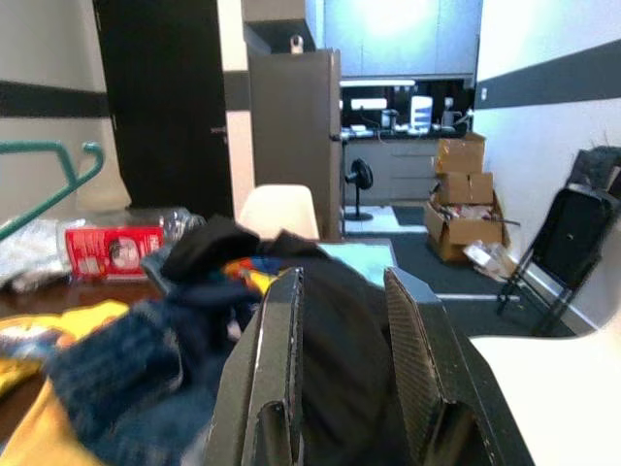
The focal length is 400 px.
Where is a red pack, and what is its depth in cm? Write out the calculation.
Pixel: (102, 251)
Edge pixels: (114, 227), (114, 279)
Apparent size = 279 - 227 = 52 px
Physical size ~ 9.3 cm
Depth = focal length * physical size / apparent size = 400 * 9.3 / 52 = 71.5 cm
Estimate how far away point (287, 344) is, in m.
0.077
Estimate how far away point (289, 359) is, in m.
0.074
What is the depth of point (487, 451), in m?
0.064
